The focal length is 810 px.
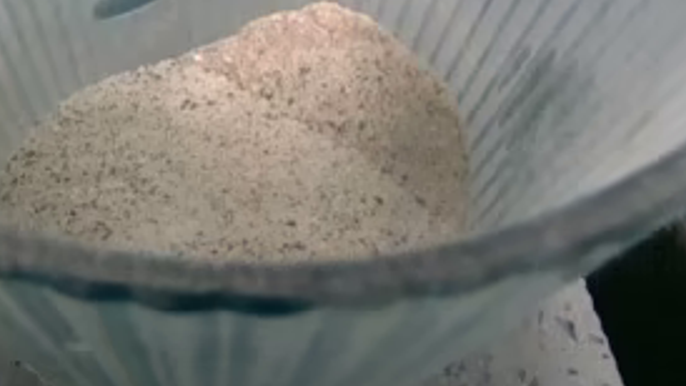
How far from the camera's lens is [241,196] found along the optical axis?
5.92 inches

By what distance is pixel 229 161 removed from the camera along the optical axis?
15.3 cm

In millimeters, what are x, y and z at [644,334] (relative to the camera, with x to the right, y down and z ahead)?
(34, 16, 105)

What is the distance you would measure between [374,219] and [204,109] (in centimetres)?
3.9

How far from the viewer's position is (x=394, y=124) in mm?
159

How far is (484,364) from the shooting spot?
0.493 feet

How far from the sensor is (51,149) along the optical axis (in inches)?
5.84

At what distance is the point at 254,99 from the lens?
159 millimetres

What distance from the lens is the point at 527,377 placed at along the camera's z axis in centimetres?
15.1

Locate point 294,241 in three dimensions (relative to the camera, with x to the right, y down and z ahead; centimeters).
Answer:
(-0.9, 0.9, 14.8)

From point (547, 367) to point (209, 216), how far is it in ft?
0.207

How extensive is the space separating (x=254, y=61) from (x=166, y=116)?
0.021 metres

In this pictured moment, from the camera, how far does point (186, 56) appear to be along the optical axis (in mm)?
162

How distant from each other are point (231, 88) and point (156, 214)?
3.1 cm

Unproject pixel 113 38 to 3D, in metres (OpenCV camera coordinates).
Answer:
(-0.044, -0.030, 0.151)

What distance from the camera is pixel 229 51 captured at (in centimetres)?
16.4

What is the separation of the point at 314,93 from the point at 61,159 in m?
0.051
